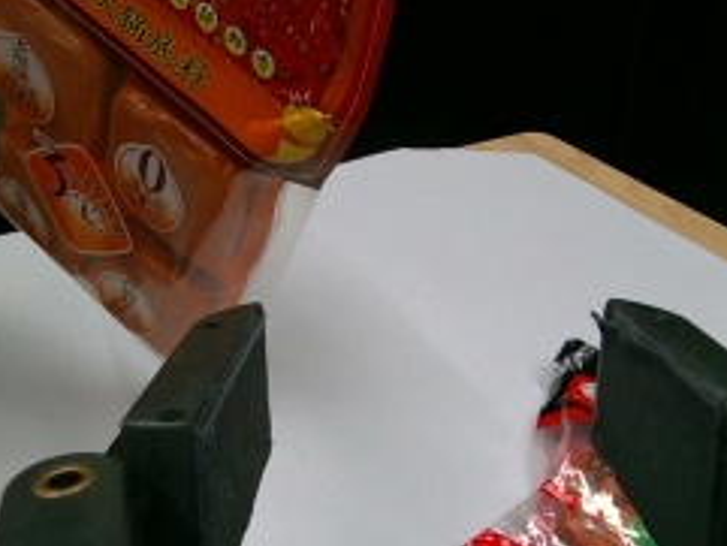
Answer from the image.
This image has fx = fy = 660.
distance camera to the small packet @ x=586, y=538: 10in
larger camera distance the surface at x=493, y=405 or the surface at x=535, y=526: the surface at x=493, y=405
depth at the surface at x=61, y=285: 18in
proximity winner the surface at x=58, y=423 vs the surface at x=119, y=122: the surface at x=119, y=122
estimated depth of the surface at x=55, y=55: 10in
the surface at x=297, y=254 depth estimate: 19in
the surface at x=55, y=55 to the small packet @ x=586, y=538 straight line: 11in
